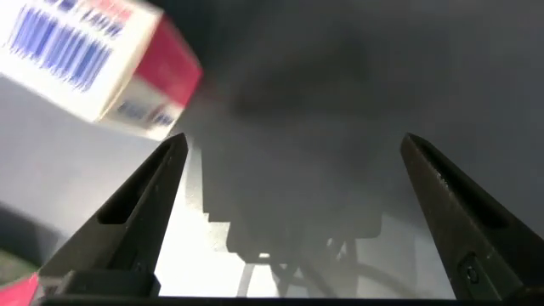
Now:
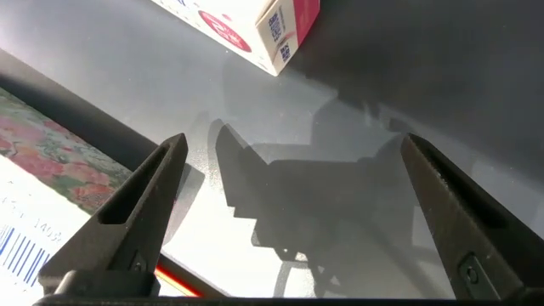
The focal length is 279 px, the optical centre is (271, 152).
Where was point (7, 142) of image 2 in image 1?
out of view
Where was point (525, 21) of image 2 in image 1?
[369, 65]
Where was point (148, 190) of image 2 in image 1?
on the gripper
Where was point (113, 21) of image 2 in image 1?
out of view
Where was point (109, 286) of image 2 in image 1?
on the gripper
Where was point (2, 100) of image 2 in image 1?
out of view
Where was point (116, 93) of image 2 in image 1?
out of view
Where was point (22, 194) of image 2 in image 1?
out of view
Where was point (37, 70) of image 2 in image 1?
out of view
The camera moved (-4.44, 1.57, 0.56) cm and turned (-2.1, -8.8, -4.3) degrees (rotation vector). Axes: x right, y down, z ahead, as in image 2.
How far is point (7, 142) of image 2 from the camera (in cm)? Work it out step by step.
Same point in image 1: out of view, so can't triangulate
Depth ≈ 11.6 cm
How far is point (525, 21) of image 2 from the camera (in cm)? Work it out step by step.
Same point in image 1: (369, 65)
Lens distortion: small
With the camera's turn undone = (369, 65) rotated by (2.1, 8.8, 4.3) degrees = (429, 57)
Disparity in x = 429 - 525 = -96 px
Pixels from centre = 429 - 271 = 158 px
Depth = (focal length × move right - pixels from centre × move ahead) / disparity = (279 × (-4.44) - 158 × 0.56) / (-96) = (-1238.76 - 88.48) / (-96) = -1327.24 / (-96) = 13.8 cm
